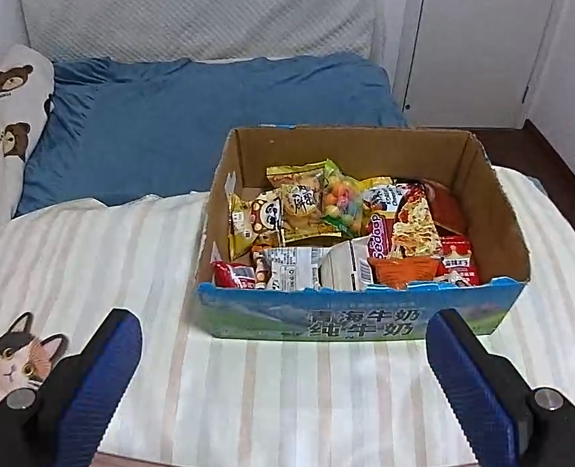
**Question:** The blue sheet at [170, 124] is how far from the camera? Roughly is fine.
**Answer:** 1.18 meters

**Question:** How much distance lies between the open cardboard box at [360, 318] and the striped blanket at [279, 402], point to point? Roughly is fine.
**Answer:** 0.11 meters

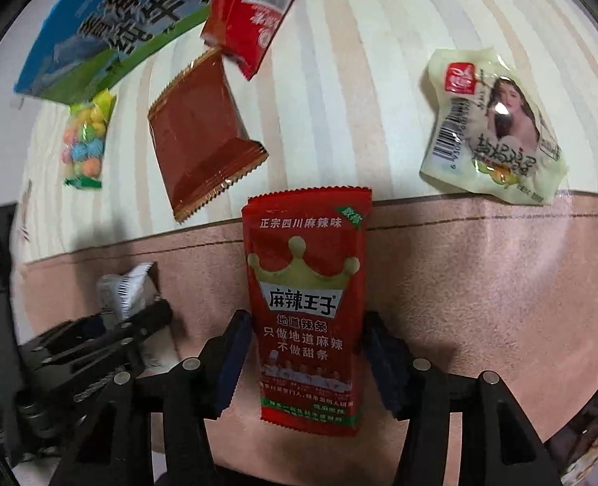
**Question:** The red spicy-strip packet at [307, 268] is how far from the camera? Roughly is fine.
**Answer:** 0.10 meters

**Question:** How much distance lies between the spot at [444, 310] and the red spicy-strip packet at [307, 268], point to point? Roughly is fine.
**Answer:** 0.06 meters

